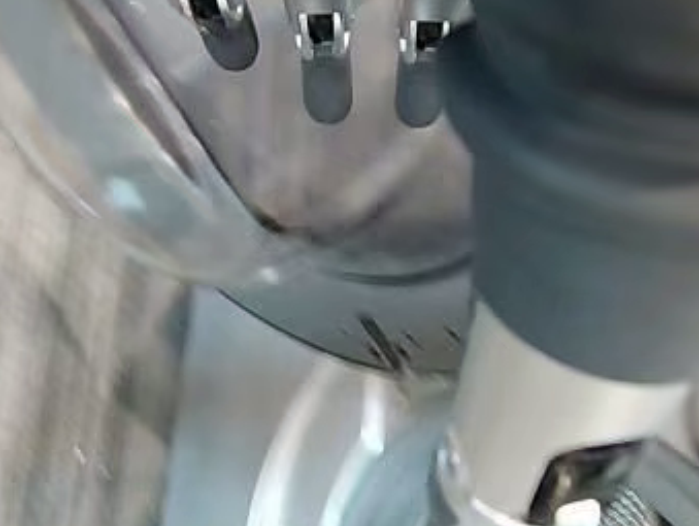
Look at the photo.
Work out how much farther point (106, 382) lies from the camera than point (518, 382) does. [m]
The difference in camera distance, point (106, 382) minus point (518, 382), is 0.532 metres.
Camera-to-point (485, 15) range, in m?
The z-distance from the camera to point (485, 15) is 0.064 metres.
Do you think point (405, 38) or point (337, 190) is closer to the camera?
Out of point (405, 38) and point (337, 190), closest to the camera is point (405, 38).
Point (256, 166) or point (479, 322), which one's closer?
Comparing how far point (479, 322) and point (256, 166) are from the camera, the nearer is point (479, 322).
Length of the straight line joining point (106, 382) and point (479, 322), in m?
In the real scene, point (106, 382) and point (479, 322) are separated by 0.590 metres, point to point.
